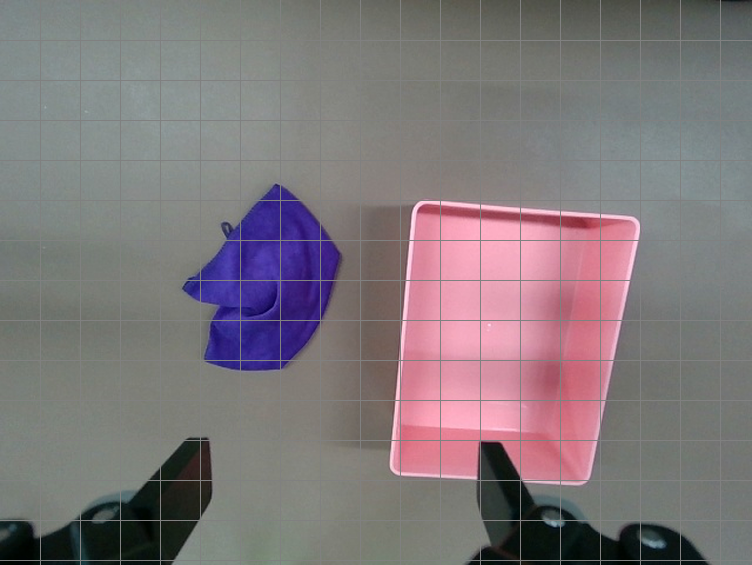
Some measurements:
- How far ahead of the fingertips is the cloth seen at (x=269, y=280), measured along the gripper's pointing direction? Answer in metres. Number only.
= 0.405
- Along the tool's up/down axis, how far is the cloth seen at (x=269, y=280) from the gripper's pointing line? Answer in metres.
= up by 0.018
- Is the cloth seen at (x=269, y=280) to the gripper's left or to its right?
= left
